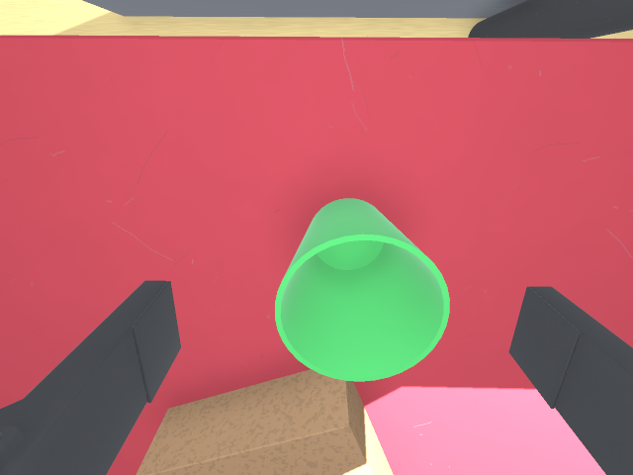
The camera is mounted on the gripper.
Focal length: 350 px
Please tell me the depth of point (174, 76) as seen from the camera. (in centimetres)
23.1
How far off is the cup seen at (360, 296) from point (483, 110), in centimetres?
15.2
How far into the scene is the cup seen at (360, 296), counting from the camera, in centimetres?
25.0
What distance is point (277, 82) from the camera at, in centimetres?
23.1
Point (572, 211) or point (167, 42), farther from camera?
point (572, 211)
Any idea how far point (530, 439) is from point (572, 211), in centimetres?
24.5
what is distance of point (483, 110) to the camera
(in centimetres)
23.6
